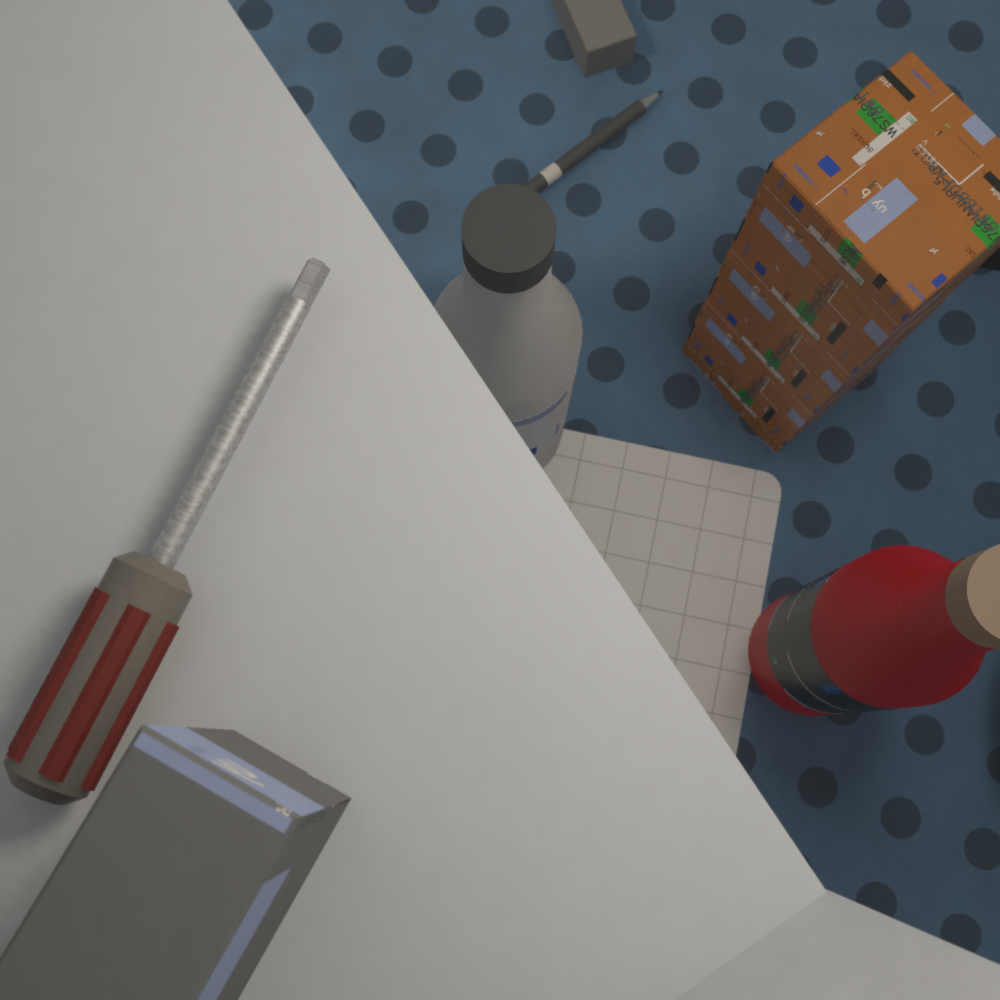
what is distance between the screwdriver at (137,607) and point (713,347)
Answer in inches. Roughly is fine. Return JSON.
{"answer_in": 15}
Between the box at (849,249) and the pen at (591,143), which is nearer the lens? Return JSON.
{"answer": "box"}
Need depth of point (772,617) from the camera. Answer in inches. Roughly is fine. Return JSON.
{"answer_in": 21}
Between the bottle at (879,633) and the box at (849,249), what's the distance? Answer in inches. Roughly is fine. Return JSON.
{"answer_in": 5}
